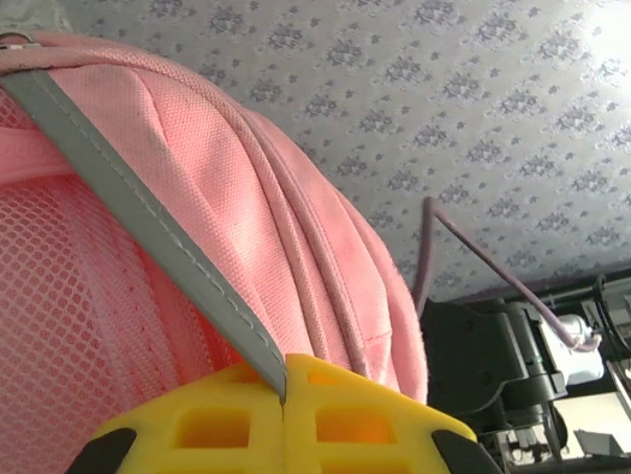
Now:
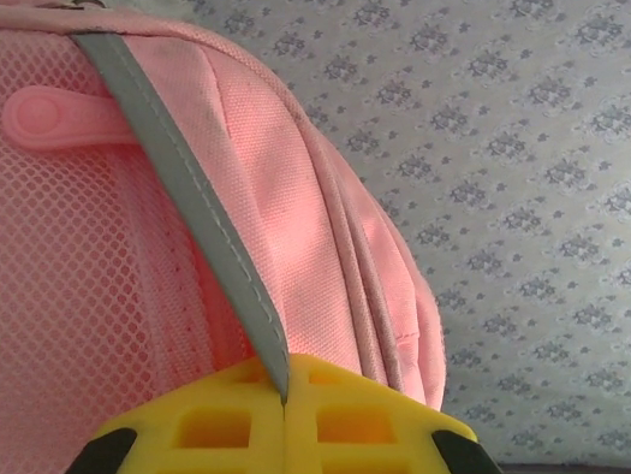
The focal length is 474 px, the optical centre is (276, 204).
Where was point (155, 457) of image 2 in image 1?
on the gripper
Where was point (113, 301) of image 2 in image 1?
moved
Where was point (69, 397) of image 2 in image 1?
moved
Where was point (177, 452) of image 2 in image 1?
on the gripper
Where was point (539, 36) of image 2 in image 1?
out of view
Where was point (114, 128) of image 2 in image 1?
moved
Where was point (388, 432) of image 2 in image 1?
on the gripper
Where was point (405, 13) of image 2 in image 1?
out of view
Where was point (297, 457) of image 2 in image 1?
on the gripper
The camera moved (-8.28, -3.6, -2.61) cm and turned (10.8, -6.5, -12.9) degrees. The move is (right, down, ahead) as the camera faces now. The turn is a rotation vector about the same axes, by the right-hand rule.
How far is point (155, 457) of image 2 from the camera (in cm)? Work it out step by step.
Match in image 1: it moves with the camera, so can't triangulate
Depth by eye ~ 5.8 cm
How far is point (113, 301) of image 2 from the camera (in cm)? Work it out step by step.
Match in image 1: it moved, so can't triangulate
Depth by eye ~ 9.3 cm
